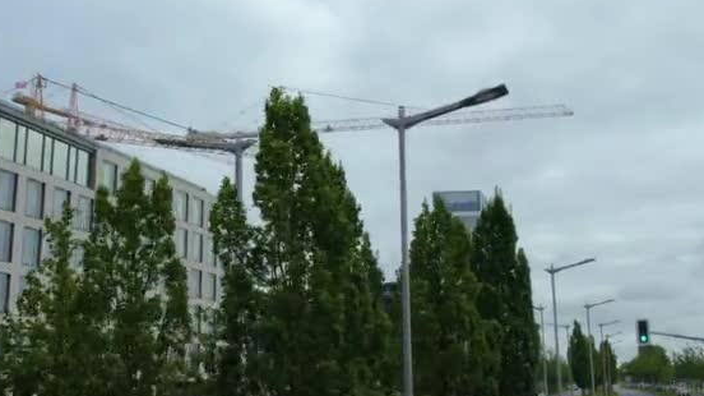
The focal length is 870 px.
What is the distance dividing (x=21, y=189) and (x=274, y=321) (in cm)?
4742

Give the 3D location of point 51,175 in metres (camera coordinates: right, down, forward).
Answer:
(-21.55, -1.60, 62.45)

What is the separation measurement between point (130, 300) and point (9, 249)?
44693 millimetres

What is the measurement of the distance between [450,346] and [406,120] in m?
7.89

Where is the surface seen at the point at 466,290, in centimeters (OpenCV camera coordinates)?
(344, 279, 2622)

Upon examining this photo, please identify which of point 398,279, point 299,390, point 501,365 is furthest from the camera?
point 501,365

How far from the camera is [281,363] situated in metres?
16.3

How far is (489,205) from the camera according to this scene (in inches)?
1310

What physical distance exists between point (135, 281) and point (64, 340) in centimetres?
184

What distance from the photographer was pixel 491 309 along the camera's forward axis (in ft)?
104

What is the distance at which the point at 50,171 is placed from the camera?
62.6 metres

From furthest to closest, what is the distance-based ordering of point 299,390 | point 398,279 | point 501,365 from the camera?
point 501,365 > point 398,279 > point 299,390

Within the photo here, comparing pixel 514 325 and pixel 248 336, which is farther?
pixel 514 325

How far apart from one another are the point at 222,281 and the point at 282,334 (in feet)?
7.09

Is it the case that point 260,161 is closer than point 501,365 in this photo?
Yes

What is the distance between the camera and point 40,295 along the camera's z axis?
60.1 feet

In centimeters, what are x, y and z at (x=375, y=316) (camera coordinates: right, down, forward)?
(49, 245, 1808)

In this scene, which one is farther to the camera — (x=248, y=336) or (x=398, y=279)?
(x=398, y=279)

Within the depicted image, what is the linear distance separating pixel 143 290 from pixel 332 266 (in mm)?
3757

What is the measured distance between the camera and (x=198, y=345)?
704 inches

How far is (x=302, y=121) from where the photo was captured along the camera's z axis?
60.1 feet

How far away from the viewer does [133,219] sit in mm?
17531

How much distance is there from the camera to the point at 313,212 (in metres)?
17.5
